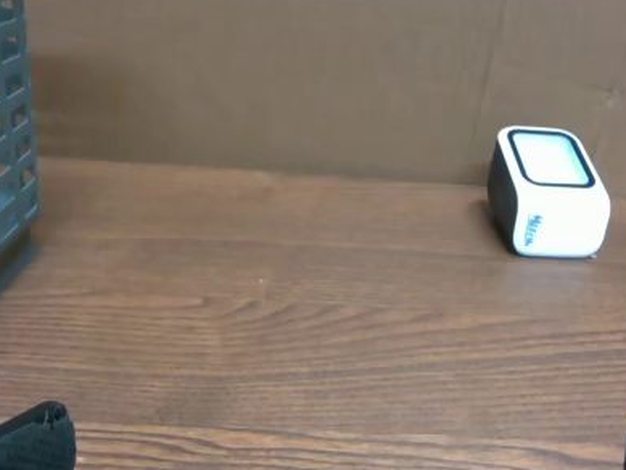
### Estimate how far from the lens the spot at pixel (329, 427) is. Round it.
30 cm

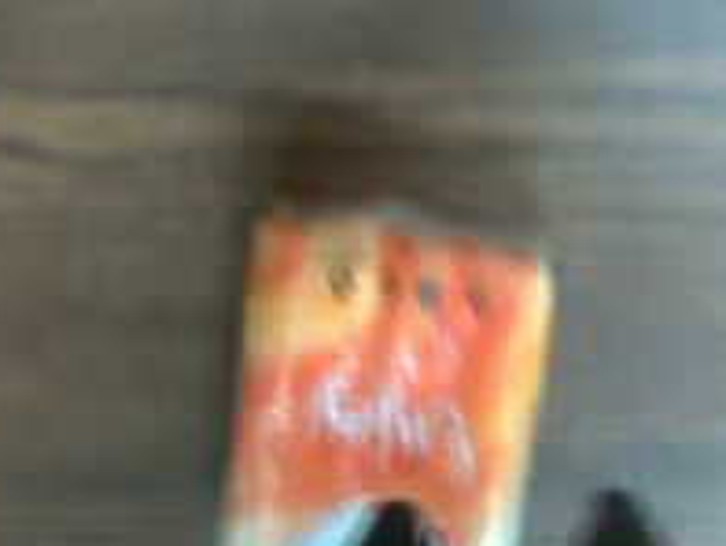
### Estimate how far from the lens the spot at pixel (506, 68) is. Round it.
21 cm

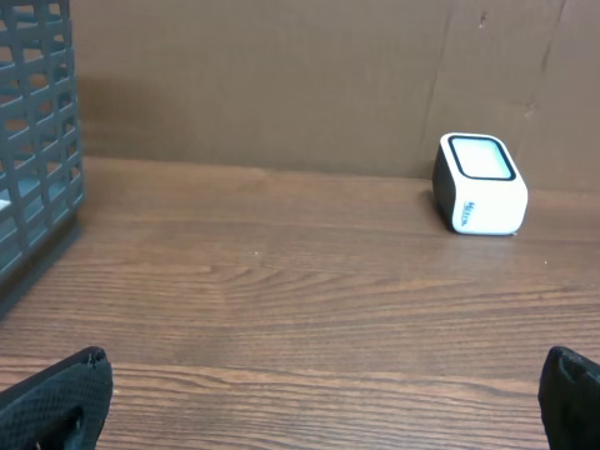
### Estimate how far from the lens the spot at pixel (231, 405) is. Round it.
27 cm

